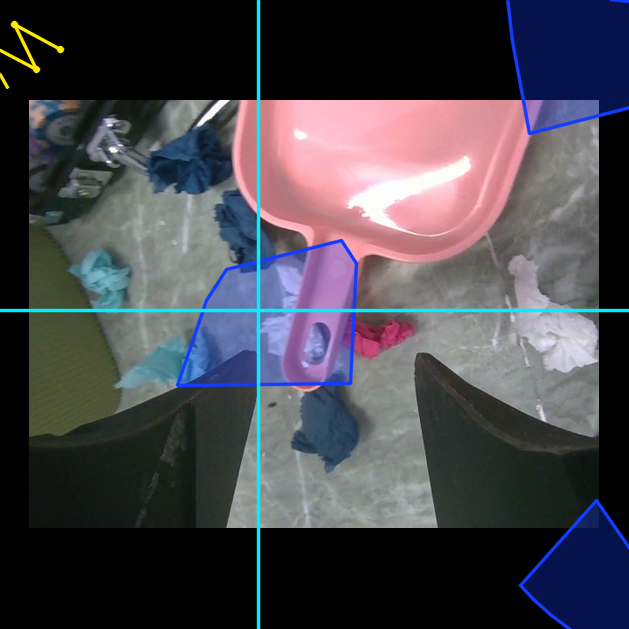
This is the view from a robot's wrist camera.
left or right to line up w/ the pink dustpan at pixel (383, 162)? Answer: right
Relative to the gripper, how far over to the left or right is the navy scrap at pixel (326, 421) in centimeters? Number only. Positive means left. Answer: 0.8
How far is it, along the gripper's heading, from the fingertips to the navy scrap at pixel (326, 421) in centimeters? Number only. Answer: 2.2
